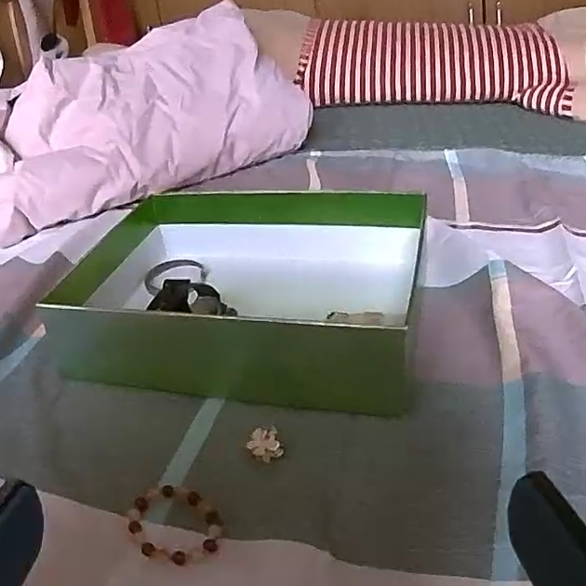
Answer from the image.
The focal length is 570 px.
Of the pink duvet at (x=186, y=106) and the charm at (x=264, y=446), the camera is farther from the pink duvet.
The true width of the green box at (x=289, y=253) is 0.289 m.
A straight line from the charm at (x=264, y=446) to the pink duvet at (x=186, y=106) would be 0.545 m long.
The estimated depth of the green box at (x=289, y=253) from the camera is 0.547 m.
